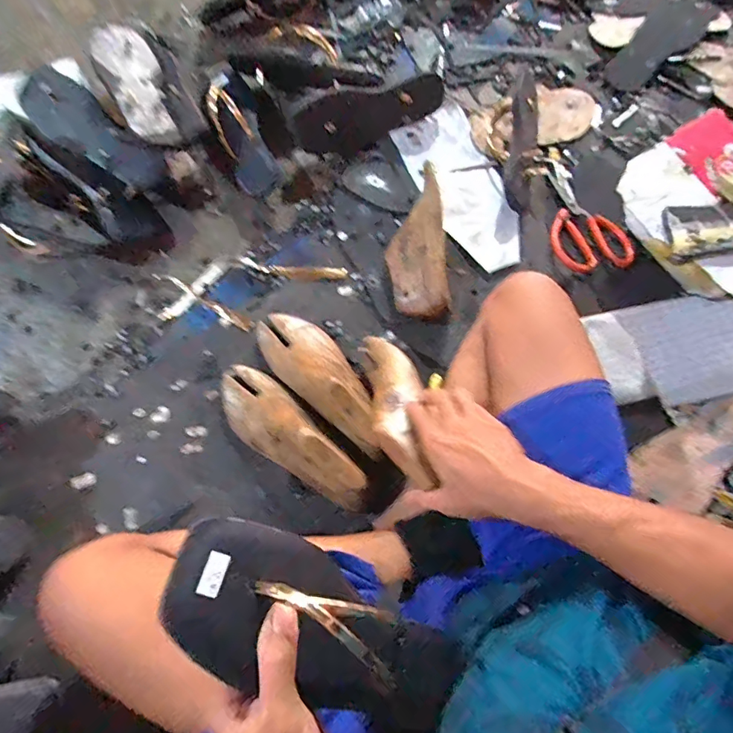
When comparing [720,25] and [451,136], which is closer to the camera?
[451,136]

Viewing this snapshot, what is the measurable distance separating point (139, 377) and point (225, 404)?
0.440 ft

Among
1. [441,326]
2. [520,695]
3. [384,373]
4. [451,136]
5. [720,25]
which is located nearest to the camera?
[520,695]

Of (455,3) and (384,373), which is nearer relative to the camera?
(384,373)

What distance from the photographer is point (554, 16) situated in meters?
0.849

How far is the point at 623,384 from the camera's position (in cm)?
60.7

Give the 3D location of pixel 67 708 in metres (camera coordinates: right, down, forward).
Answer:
(-0.318, 0.364, 0.492)

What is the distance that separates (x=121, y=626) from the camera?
39.7cm

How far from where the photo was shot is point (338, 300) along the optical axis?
2.148 ft

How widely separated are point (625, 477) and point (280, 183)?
604mm

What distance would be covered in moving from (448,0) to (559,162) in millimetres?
389

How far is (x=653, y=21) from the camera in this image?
2.763ft

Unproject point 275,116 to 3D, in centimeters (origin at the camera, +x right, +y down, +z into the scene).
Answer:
(-14.6, -40.2, 74.5)

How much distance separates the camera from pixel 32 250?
26.39 inches

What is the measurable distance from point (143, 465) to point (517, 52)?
2.956 feet

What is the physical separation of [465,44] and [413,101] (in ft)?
0.712

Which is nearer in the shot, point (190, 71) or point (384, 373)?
point (384, 373)

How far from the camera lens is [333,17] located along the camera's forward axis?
82.1cm

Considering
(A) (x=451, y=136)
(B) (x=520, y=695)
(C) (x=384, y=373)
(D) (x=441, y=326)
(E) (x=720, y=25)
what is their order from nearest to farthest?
(B) (x=520, y=695) → (C) (x=384, y=373) → (D) (x=441, y=326) → (A) (x=451, y=136) → (E) (x=720, y=25)

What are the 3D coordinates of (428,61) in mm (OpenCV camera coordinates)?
(105, -519, 787)

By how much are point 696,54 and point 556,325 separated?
0.695 m

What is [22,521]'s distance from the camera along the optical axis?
0.541 meters

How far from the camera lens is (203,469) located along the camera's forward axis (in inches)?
23.02
